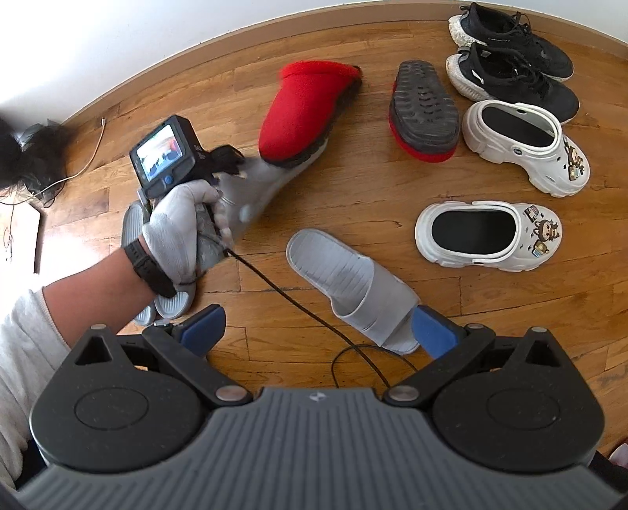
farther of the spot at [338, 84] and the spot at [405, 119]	the spot at [338, 84]
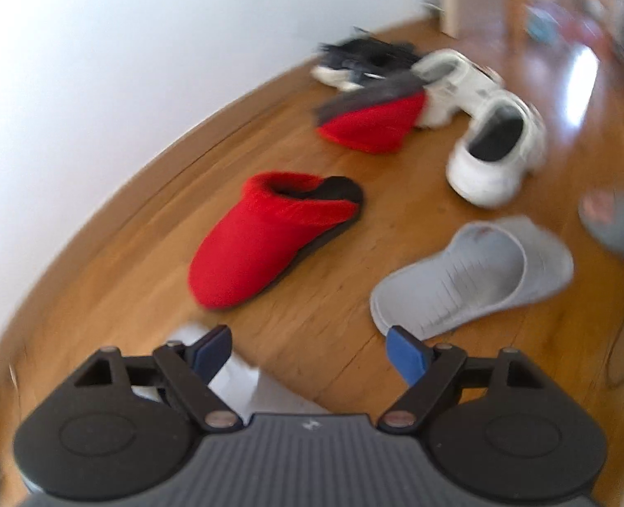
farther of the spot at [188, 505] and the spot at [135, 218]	the spot at [135, 218]
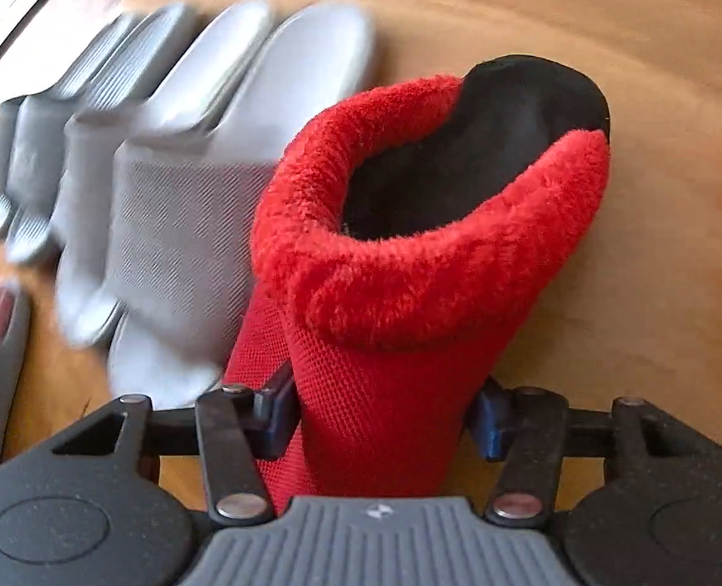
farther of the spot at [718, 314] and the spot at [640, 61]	the spot at [640, 61]
